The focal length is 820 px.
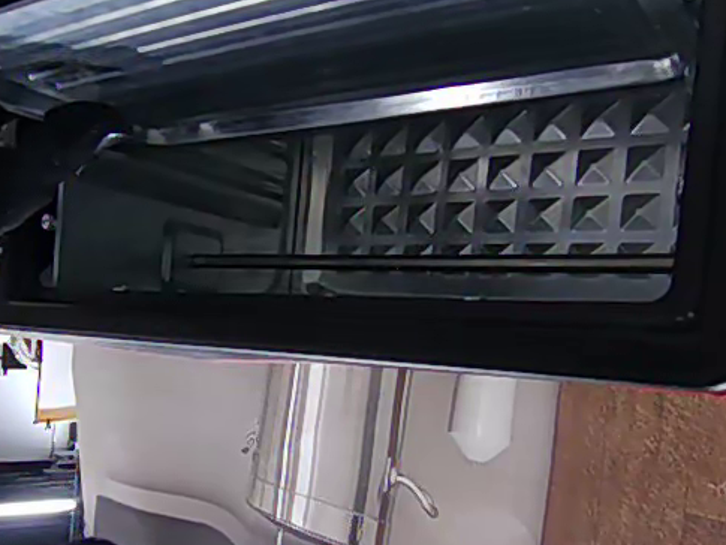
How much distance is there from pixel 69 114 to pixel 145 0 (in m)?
0.093

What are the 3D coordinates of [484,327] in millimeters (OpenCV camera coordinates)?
(28, 13, 200)

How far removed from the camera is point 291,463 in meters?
0.775

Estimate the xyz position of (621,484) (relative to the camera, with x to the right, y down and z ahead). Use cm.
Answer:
(16.7, 13.8, 53.6)

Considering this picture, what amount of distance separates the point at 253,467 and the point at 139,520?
250 millimetres

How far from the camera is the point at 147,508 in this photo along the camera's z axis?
0.982 metres

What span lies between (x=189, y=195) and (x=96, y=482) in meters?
0.832

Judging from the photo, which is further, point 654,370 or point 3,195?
point 3,195

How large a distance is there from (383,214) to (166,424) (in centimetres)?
65.4

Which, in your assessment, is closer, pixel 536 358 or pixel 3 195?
pixel 536 358

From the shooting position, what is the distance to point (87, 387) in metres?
1.115

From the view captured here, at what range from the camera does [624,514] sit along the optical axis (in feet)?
1.751

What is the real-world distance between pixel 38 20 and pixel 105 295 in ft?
0.353

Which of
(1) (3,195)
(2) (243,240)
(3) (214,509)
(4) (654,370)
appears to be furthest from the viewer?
(3) (214,509)

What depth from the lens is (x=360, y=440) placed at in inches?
27.97

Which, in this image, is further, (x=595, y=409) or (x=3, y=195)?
(x=595, y=409)

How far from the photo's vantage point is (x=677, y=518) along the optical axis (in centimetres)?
51.1

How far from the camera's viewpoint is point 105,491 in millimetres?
1059

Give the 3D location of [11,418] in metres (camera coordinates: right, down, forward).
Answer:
(-1.871, 0.766, 4.123)

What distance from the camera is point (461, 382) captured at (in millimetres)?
643

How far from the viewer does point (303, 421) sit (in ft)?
2.519

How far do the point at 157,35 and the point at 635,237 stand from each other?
0.210 metres

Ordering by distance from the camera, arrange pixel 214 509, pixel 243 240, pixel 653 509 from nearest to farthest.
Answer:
1. pixel 243 240
2. pixel 653 509
3. pixel 214 509
